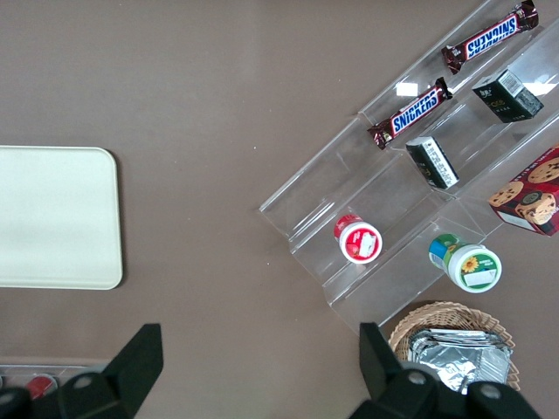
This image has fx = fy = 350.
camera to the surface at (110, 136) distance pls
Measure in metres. 0.589 m
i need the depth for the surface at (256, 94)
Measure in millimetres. 573 mm
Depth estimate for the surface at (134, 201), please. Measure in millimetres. 605 mm
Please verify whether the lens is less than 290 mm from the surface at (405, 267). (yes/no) no
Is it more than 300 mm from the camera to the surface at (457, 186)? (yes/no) yes
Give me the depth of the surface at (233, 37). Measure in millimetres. 559 mm
